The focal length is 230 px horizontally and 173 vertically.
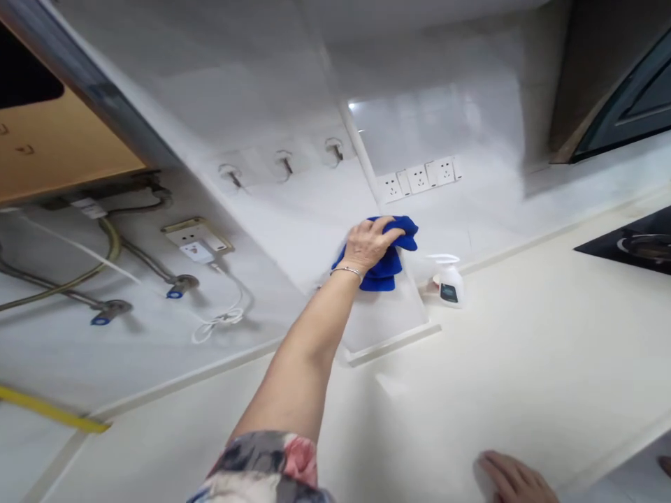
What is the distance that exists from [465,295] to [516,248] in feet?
1.232

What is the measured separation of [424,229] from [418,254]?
0.368 ft

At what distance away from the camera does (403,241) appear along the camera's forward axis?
43.5cm

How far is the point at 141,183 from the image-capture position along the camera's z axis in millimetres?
420

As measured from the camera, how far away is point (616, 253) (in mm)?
710

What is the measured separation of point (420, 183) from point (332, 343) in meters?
0.558

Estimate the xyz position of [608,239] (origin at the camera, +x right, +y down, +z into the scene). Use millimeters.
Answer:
(1031, -61, 708)

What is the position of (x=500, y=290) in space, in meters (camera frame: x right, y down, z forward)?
(0.526, 0.165, 0.652)

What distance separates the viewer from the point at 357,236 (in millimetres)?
406

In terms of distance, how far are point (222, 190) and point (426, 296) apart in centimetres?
74.3

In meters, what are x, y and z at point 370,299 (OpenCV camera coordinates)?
(0.089, 0.157, 0.557)

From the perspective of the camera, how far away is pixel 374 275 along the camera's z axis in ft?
1.523

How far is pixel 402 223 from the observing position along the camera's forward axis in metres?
0.416

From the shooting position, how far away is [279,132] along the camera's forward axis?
1.093 ft

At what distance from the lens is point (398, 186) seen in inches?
23.35

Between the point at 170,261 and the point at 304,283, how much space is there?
35.9 centimetres

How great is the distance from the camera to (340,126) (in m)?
0.339

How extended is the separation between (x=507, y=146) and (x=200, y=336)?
111.3cm
